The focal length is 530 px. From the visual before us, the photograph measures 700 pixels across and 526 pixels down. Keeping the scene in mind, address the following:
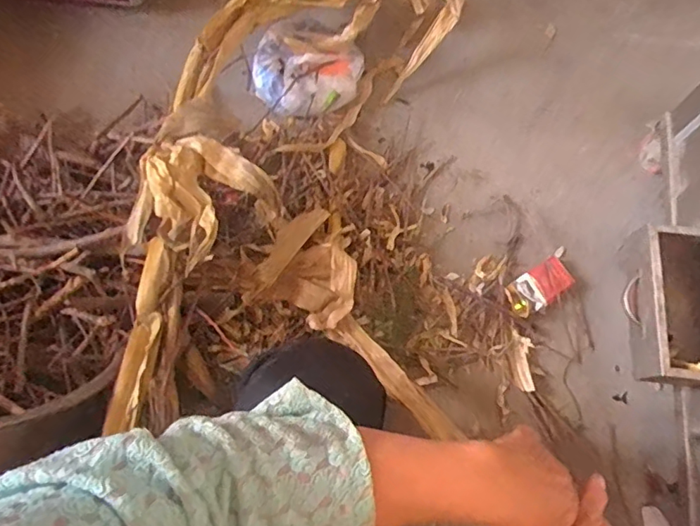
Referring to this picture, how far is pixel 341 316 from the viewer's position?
763 mm

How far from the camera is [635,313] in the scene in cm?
72.1

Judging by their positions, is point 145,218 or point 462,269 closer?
point 145,218

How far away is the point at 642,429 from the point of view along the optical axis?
0.833 metres

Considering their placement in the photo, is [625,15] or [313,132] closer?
[313,132]

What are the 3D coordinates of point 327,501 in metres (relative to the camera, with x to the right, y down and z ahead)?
(-0.015, 0.153, 0.341)

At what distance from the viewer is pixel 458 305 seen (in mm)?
855

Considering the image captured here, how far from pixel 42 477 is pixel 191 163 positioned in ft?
1.648

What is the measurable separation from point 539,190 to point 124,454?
32.18 inches

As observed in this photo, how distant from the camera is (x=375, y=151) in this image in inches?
36.78

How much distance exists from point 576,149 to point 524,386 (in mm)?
445

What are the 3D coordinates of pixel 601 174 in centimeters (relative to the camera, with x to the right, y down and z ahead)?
(45.0, -15.8, 94.3)

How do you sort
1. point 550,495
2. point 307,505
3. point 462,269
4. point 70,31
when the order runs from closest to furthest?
point 307,505
point 550,495
point 462,269
point 70,31

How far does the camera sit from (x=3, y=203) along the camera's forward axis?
80.2cm

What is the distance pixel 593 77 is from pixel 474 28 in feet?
0.804

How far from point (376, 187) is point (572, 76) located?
0.452 metres

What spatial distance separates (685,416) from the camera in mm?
715

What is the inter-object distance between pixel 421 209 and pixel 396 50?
0.319 meters

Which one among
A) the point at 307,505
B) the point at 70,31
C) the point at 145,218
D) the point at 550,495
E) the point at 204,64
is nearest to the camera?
the point at 307,505

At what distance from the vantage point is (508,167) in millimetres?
944

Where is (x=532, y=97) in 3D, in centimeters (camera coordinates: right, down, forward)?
(34.7, -31.4, 99.5)

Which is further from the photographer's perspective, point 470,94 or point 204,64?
point 470,94

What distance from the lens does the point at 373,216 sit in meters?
0.892
